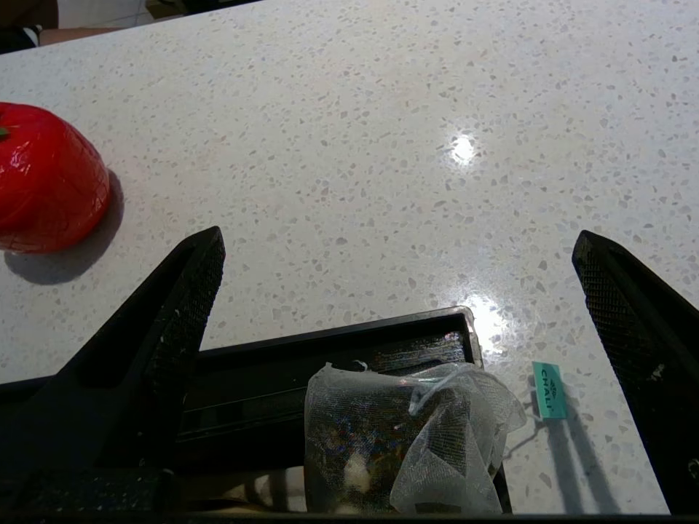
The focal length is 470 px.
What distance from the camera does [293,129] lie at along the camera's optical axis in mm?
267

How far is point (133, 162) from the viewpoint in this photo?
287 millimetres

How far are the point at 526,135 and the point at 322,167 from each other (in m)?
0.105

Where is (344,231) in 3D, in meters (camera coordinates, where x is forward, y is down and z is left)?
(0.236, -0.015, 0.002)

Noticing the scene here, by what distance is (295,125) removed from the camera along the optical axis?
0.878 ft

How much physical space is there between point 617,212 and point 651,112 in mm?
56

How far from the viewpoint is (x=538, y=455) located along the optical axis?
0.181 m

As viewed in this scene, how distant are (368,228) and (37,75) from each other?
0.278 metres

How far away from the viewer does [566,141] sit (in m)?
0.225

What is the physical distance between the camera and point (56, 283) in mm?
267

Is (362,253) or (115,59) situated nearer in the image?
(362,253)

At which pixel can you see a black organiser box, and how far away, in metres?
(346, 349), 0.203 metres

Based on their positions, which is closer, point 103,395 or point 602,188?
point 103,395

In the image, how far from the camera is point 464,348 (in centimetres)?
19.0

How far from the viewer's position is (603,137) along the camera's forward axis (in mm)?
221

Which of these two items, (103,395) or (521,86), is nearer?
(103,395)

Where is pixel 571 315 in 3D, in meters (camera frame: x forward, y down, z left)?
(0.196, 0.023, -0.094)

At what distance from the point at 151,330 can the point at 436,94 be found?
21.5 centimetres

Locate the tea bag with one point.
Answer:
(404, 444)

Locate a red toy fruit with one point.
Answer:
(15, 177)
